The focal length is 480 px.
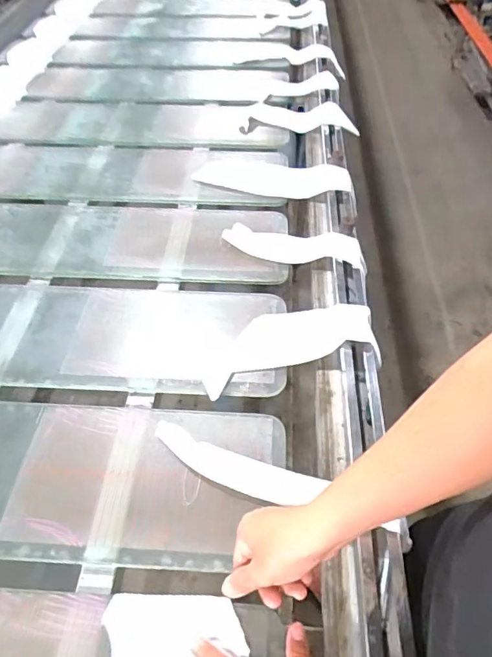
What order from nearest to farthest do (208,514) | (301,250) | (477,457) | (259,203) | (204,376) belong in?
(477,457)
(208,514)
(204,376)
(301,250)
(259,203)

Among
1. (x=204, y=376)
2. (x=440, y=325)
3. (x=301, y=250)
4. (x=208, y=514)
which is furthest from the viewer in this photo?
(x=440, y=325)

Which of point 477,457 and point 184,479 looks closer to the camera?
point 477,457

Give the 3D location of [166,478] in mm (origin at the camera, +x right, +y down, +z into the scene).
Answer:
(-98, 185, 588)

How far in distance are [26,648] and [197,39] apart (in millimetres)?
1707

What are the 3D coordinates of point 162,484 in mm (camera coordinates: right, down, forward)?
(-103, 191, 584)

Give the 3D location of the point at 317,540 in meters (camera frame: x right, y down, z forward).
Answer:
(0.063, 0.185, 0.417)

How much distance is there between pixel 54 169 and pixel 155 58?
60.1 cm

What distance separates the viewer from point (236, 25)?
166.7cm

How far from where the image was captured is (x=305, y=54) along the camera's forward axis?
4.657 ft

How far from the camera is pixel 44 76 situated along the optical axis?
1.38m

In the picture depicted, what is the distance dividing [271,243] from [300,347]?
0.25m

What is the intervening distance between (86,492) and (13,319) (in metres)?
0.33

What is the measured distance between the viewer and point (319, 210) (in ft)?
3.16

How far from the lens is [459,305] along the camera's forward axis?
6.374 ft

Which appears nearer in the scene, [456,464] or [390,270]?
[456,464]

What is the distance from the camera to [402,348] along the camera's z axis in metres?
1.74

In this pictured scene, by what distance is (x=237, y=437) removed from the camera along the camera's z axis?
63.8cm

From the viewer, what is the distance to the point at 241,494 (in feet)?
1.88

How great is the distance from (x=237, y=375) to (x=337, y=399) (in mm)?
145

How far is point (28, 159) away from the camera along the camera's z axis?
1054mm

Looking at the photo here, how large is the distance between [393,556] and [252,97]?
1149mm
